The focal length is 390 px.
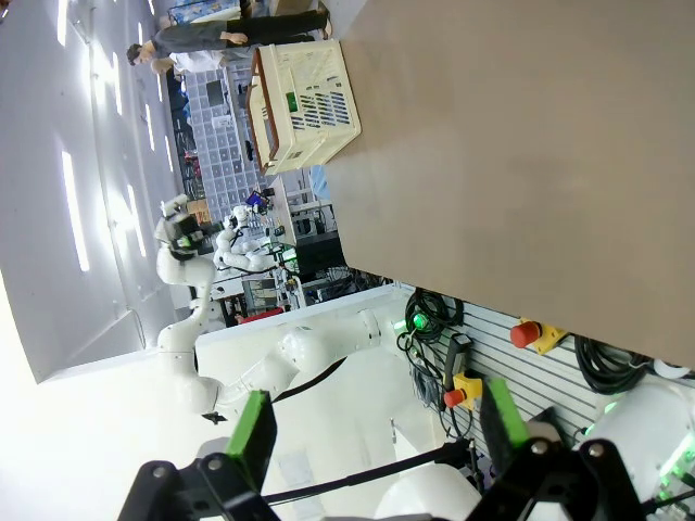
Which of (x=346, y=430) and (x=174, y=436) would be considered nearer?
(x=174, y=436)

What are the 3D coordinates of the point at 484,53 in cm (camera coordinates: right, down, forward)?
(15.8, -25.7, 40.3)

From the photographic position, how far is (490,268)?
1.745 ft

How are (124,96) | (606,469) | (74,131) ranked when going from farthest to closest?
(124,96) → (74,131) → (606,469)

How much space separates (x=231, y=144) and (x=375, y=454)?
205.36 inches

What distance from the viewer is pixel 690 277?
237 mm

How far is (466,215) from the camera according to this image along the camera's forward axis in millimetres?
554

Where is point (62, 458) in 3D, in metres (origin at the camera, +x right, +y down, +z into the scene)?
(-1.669, 1.088, 1.639)

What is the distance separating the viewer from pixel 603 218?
1.051ft

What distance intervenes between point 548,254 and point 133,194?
4950 millimetres

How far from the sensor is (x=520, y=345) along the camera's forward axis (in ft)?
1.799

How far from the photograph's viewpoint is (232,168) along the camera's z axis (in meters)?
5.947

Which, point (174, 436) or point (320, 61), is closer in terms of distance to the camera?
point (320, 61)

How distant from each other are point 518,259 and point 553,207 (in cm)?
9.8

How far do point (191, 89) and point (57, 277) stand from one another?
14.652 feet

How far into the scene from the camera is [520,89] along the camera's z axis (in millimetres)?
371

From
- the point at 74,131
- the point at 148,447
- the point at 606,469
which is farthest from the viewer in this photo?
the point at 74,131

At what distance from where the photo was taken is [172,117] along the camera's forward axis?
220.97 inches

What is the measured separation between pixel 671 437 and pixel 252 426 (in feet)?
1.534

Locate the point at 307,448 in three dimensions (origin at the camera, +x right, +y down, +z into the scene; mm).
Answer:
(-257, 1035, 2106)

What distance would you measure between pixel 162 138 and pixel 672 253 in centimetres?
648.6

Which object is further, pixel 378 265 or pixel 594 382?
pixel 378 265

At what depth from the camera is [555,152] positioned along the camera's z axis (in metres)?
0.355
